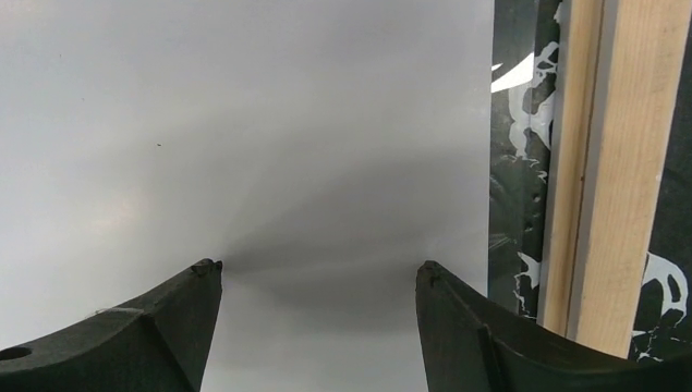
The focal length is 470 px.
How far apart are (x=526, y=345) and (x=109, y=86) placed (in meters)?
0.13

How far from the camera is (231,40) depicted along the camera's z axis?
12.9 cm

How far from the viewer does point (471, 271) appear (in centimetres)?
15.2

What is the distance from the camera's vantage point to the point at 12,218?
15.5 centimetres

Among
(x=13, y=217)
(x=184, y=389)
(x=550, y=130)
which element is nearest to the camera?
(x=184, y=389)

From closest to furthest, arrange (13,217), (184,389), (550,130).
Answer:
(184,389) → (550,130) → (13,217)

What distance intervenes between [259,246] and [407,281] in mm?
50

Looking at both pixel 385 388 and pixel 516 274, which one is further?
pixel 385 388

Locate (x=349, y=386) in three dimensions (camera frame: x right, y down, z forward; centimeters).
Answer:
(0.1, 7.1, 17.4)

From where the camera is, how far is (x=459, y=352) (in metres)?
0.10

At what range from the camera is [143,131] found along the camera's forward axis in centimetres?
14.0

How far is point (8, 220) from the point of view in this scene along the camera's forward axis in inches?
6.12

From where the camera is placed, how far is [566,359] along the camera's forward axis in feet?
0.23

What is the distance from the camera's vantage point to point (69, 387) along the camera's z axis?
0.209 ft

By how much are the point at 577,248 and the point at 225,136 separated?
0.11 metres

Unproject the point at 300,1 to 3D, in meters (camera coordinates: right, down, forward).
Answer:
(-0.012, -0.050, 0.124)

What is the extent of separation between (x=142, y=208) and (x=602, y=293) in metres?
0.14

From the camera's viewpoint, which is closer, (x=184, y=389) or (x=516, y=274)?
(x=184, y=389)

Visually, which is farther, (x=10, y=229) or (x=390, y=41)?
(x=10, y=229)

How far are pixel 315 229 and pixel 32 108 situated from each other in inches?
3.64

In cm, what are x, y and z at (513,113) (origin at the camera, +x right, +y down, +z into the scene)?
(4.6, -2.3, 13.2)

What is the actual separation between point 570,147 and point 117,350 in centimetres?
12.0

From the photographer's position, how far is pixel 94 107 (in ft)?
0.46
